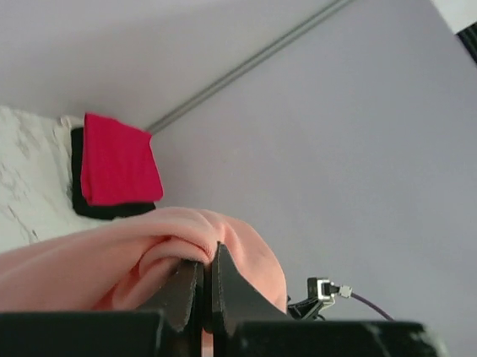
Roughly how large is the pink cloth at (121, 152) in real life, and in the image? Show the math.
Physical size ≈ 21.3 cm
Edges: (121, 123), (121, 203)
Size in the image = 203 - 123 = 80 px
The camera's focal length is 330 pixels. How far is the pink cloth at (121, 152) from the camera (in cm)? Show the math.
Depth = focal length × physical size / size in the image = 330 × 21.3 / 80 = 87.9 cm
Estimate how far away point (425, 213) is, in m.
0.787
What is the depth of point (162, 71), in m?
0.875
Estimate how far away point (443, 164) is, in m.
0.773
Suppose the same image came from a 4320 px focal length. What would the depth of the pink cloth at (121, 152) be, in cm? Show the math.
Depth = focal length × physical size / size in the image = 4320 × 21.3 / 80 = 1150.2 cm
